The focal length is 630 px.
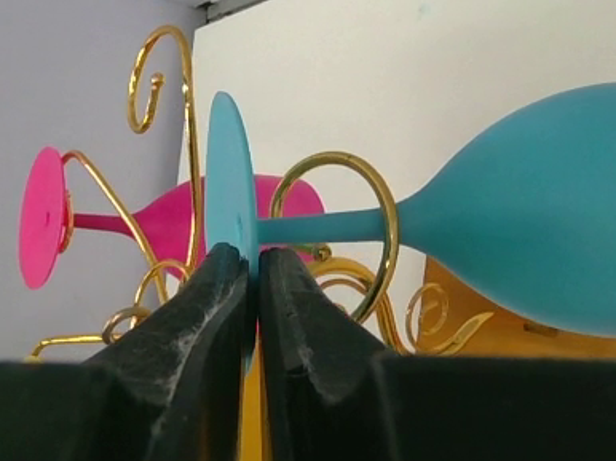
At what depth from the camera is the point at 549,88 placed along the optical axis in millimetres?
490

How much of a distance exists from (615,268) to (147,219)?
0.260m

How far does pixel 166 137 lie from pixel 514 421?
0.942 metres

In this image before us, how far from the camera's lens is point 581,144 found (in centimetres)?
16.5

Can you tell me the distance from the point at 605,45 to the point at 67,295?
2.331 feet

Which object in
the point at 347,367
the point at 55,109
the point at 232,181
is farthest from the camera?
the point at 55,109

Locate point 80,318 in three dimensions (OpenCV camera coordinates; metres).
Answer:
(-0.318, 0.122, 0.867)

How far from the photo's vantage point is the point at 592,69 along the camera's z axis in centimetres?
46.5

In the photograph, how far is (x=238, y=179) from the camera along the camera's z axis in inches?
5.64

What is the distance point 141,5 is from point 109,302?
17.24 inches

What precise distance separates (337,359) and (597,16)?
47.3 centimetres

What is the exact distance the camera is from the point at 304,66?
0.720 m

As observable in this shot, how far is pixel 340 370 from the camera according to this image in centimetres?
7.6

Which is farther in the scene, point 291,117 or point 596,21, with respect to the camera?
point 291,117

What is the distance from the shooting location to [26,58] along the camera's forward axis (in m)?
0.786

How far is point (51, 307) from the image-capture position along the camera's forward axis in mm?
839

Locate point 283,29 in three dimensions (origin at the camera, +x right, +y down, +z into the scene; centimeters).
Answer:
(-3.1, -24.9, 75.7)

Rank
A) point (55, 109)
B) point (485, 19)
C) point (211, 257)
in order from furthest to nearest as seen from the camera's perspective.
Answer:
1. point (55, 109)
2. point (485, 19)
3. point (211, 257)

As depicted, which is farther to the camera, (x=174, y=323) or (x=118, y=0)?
(x=118, y=0)

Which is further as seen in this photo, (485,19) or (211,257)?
(485,19)

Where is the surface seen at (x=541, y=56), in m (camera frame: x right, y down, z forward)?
(0.184, -0.138, 0.497)

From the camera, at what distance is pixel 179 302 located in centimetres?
10.1
